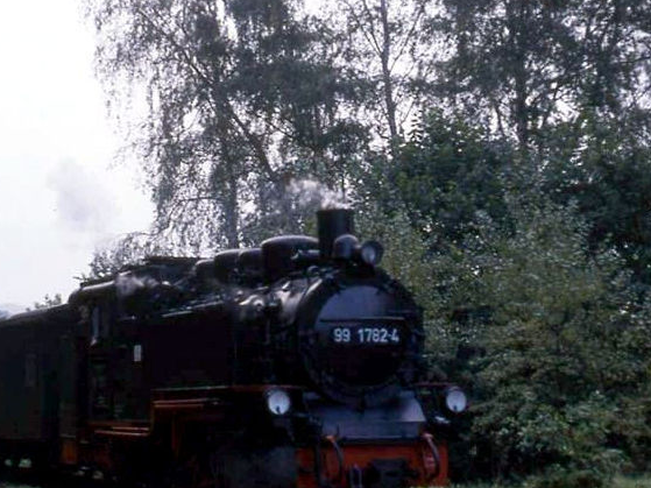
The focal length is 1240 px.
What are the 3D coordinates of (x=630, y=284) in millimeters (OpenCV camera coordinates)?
(5117, 691, 21414)

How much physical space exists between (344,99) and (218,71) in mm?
2978

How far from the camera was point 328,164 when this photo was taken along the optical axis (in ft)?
83.0

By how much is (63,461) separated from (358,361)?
6.80 metres

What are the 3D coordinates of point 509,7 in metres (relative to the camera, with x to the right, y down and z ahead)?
(3.95, -5.09, 27.39)

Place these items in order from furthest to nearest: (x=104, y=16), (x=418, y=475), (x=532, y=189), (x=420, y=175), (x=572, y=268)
(x=104, y=16) → (x=420, y=175) → (x=532, y=189) → (x=572, y=268) → (x=418, y=475)

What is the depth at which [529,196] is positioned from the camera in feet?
64.6

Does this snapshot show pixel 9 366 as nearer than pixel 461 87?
Yes

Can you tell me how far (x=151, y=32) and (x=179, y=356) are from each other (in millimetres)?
15064

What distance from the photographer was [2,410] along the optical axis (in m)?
21.6

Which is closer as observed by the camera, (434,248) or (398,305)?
(398,305)

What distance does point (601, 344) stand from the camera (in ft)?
54.8

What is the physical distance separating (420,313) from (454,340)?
518 centimetres

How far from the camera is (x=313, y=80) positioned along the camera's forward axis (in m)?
27.1

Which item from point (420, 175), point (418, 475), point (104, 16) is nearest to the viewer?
point (418, 475)

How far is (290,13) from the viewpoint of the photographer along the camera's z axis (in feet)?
91.5

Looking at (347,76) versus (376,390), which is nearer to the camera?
(376,390)

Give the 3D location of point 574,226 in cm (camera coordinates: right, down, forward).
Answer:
(357, -25, 1827)

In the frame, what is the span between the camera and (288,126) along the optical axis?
28.1 metres

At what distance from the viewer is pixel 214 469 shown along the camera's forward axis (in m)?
14.1

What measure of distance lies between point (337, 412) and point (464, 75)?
15.3 metres

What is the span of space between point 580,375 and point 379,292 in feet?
12.2

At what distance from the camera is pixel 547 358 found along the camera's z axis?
53.0 ft
